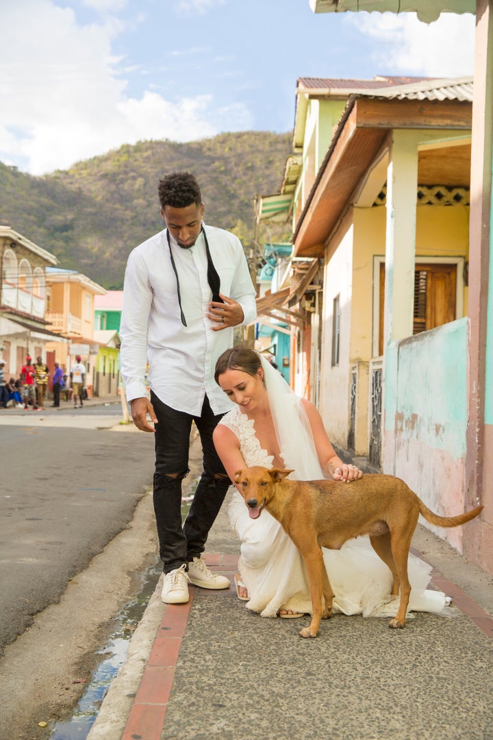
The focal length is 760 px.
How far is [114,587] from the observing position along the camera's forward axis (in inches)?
185

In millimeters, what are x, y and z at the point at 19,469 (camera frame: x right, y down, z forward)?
(-2790, 1225, 9320)

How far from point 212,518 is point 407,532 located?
113 centimetres

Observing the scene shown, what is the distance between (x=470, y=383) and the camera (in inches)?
197

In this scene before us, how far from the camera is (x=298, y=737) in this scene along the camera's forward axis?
93.6 inches

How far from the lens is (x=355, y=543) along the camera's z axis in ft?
13.2

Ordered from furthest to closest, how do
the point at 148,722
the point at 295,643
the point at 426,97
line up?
the point at 426,97 → the point at 295,643 → the point at 148,722

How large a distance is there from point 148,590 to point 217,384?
1537 mm

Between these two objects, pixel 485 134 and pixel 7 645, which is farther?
pixel 485 134

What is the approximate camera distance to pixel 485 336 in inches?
193

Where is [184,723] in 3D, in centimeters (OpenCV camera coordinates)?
(-20, 115, 247)

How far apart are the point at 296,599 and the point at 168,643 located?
2.46ft

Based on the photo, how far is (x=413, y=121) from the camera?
23.6ft

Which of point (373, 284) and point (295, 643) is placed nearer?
point (295, 643)

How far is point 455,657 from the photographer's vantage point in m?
3.12

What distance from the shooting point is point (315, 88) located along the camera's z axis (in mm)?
15656

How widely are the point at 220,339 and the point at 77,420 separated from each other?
16.1 meters

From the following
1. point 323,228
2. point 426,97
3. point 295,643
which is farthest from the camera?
point 323,228

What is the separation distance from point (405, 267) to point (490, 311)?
2830 mm

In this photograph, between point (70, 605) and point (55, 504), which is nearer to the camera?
point (70, 605)

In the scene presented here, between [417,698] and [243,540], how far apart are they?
1359 mm

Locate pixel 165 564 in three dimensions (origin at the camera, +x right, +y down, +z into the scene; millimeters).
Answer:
(-428, 1027, 3996)

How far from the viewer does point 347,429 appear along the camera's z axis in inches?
423
